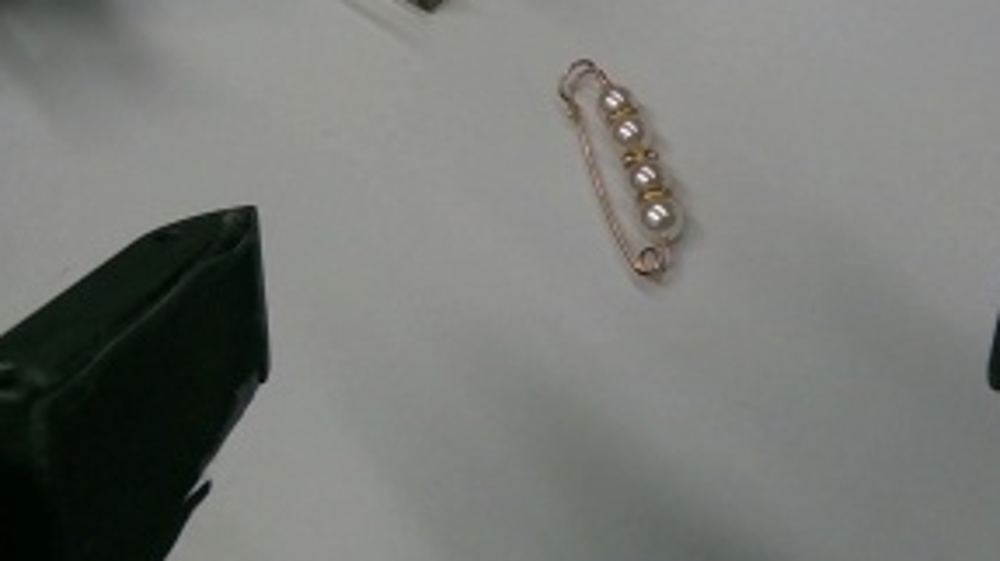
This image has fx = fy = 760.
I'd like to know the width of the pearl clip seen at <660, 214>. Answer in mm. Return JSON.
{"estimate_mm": 19}
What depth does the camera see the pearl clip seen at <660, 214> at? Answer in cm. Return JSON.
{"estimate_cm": 18.5}
